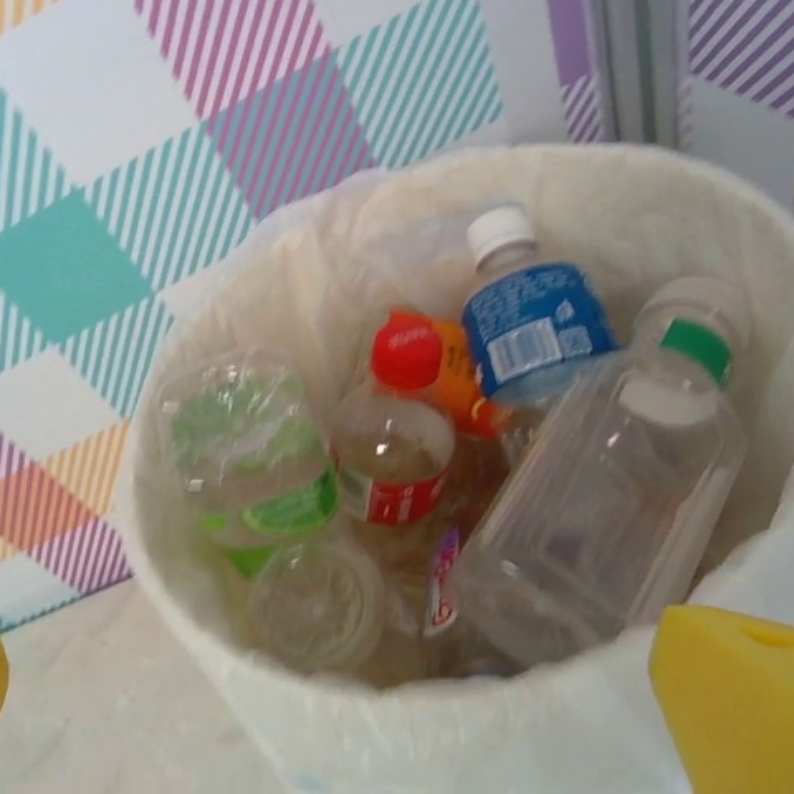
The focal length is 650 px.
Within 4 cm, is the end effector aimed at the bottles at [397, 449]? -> no
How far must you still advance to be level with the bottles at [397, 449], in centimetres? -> 20.6 cm
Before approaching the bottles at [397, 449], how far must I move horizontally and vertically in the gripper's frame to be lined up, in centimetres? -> 3.8 cm right and 8.9 cm down
